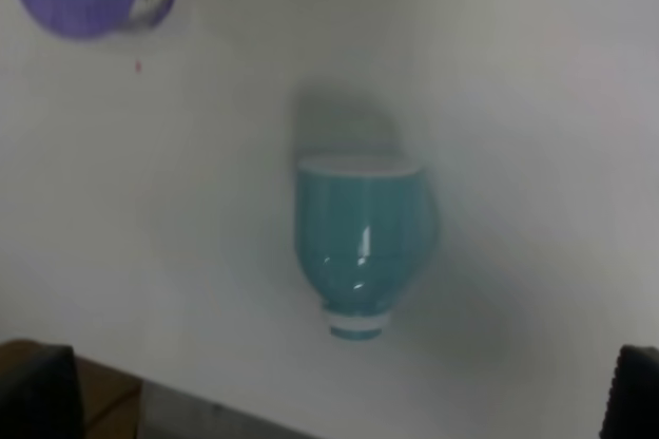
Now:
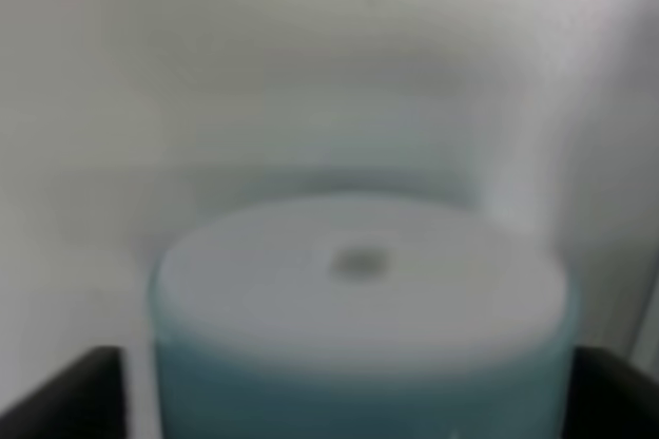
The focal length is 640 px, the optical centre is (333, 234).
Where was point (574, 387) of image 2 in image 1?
on the gripper
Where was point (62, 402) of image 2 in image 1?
on the gripper
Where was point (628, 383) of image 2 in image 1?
on the gripper
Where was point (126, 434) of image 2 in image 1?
on the gripper
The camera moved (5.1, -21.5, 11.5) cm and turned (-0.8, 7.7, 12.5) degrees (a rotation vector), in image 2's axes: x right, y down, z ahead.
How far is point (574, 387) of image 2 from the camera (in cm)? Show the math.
In image 1: it moves with the camera, so can't triangulate
Depth ~ 10.4 cm
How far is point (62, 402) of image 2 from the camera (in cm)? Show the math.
In image 1: it moves with the camera, so can't triangulate
Depth ~ 9.3 cm
